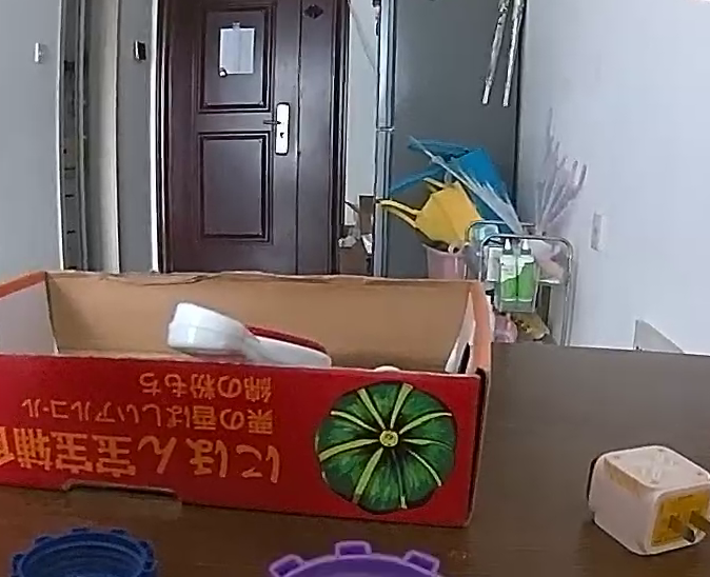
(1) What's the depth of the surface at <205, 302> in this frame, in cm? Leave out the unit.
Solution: 55.1
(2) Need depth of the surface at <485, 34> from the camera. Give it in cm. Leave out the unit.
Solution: 294.2
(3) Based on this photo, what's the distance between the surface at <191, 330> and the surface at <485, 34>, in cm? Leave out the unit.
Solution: 292.0
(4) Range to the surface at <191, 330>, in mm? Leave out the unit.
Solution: 263
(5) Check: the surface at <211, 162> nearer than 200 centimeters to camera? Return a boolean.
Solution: False
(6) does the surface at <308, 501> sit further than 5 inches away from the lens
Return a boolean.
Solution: True
